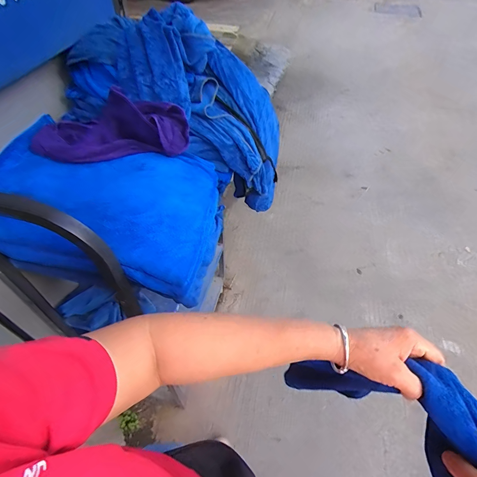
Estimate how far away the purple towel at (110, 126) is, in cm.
63.9
